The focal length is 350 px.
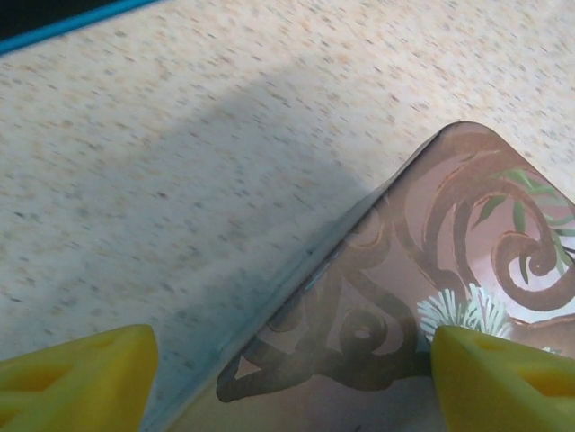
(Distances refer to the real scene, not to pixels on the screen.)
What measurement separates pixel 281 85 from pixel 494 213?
138 mm

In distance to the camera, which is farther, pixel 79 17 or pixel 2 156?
pixel 79 17

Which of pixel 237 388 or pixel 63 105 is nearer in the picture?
pixel 237 388

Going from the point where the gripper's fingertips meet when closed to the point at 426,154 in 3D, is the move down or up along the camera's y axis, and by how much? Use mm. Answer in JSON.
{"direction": "up", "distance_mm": 52}

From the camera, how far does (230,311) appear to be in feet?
0.549

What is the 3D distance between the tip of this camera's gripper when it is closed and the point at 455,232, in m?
0.054

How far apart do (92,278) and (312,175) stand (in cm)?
11.9

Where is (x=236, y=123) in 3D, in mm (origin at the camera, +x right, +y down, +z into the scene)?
(-27, -50, 189)

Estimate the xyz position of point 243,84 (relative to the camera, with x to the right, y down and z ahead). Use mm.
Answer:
(-24, -73, 195)

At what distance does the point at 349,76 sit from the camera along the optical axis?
206 mm

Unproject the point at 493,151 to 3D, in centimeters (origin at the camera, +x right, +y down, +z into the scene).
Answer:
(6.1, -1.9, 10.3)

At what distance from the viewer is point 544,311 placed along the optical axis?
95 mm

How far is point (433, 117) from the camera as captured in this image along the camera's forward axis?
0.208 metres

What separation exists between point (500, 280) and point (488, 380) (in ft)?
0.118

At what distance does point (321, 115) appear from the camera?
19.7 centimetres

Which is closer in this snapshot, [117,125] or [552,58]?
[117,125]

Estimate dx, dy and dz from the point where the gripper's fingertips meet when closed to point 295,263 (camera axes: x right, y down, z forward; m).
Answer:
(0.003, -0.010, 0.084)

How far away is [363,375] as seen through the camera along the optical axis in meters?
0.083

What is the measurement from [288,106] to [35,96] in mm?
131

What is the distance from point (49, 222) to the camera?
165mm

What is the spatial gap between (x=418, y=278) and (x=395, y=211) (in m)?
0.018

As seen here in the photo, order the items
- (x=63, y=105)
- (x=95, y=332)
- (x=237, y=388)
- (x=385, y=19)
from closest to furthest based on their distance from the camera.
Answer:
(x=237, y=388)
(x=95, y=332)
(x=63, y=105)
(x=385, y=19)

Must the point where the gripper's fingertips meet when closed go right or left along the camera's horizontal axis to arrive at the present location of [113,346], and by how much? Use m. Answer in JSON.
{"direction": "left", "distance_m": 0.039}

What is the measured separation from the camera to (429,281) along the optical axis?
0.091 m

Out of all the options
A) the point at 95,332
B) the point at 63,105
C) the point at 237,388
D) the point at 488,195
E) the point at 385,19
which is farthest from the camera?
the point at 385,19

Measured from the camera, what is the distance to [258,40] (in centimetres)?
20.3

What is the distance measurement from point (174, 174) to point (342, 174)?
3.49 inches
